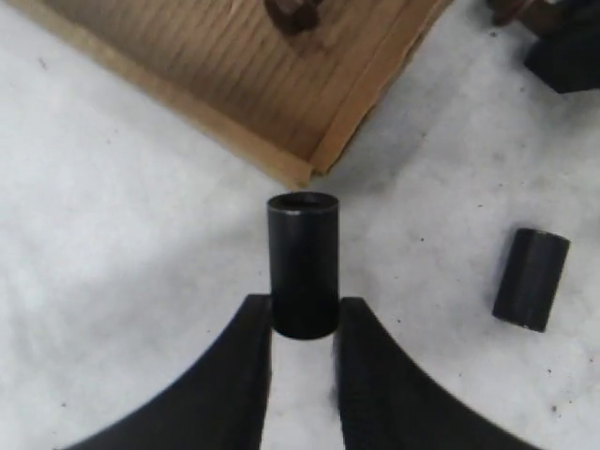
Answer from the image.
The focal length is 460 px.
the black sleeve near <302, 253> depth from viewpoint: 11.0 centimetres
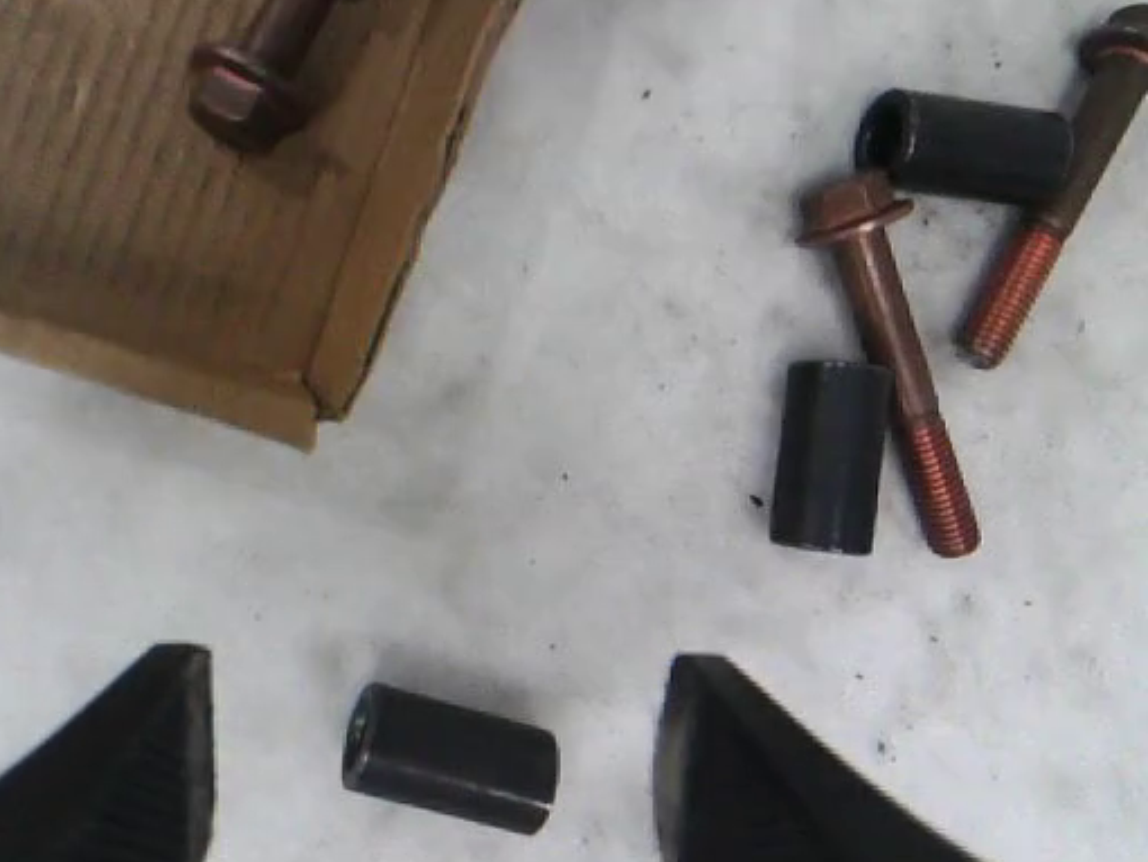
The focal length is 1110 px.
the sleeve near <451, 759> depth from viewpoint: 17.7 centimetres
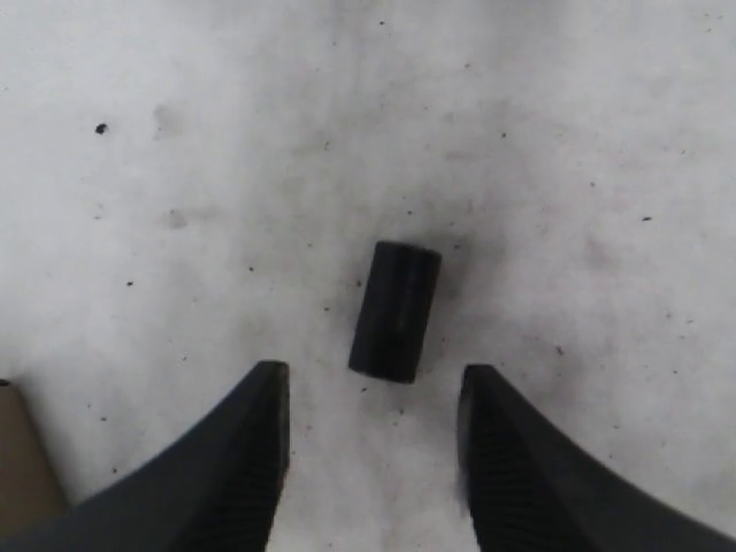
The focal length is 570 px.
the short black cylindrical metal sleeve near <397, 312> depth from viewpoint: 13.9 centimetres
